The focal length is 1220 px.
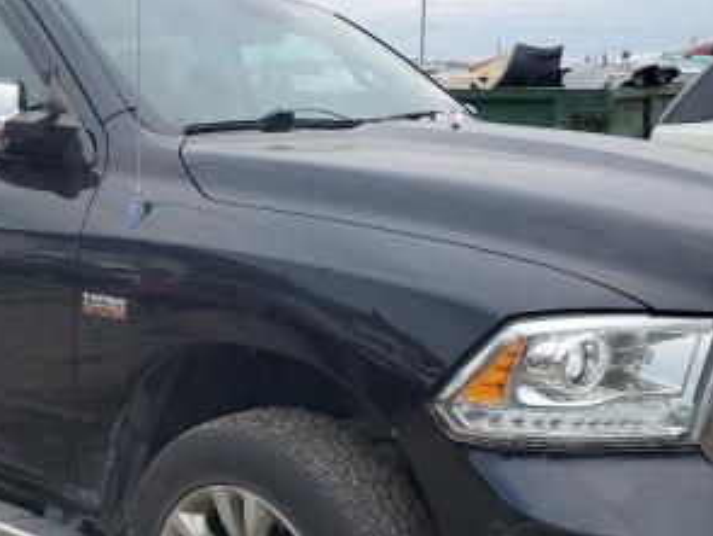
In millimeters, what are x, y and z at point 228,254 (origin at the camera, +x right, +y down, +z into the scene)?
(-285, -30, 2707)

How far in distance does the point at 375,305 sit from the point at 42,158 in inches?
44.1

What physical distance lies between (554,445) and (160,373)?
1.04m

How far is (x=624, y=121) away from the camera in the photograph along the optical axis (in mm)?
11021

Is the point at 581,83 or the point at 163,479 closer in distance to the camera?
the point at 163,479

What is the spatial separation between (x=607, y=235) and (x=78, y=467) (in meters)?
1.49

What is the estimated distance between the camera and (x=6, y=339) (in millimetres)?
3144

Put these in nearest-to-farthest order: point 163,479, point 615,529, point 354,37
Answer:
point 615,529 → point 163,479 → point 354,37

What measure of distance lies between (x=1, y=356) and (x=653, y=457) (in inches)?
67.5

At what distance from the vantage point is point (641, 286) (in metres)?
2.38

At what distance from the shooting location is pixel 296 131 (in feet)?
11.0

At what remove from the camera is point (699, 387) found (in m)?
2.36

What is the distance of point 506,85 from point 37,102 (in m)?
8.67

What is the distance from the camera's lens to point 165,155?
118 inches

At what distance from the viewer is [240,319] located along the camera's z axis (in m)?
2.67

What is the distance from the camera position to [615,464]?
232 cm

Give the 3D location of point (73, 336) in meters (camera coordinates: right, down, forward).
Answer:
(-0.71, 0.17, 3.00)

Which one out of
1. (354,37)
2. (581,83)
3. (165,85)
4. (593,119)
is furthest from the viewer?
(581,83)

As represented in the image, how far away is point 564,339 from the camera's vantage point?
234 cm

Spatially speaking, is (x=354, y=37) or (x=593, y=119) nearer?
(x=354, y=37)

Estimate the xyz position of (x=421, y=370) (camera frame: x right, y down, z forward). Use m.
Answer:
(0.13, 0.20, 2.40)

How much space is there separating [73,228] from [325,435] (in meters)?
0.89

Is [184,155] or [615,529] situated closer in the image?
[615,529]
